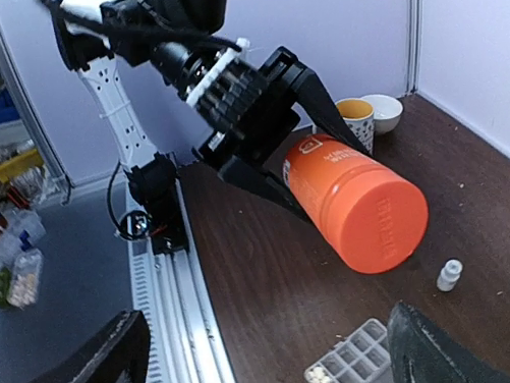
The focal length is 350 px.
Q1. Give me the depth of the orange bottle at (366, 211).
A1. ~15.2 centimeters

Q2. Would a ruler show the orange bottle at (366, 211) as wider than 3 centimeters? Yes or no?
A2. yes

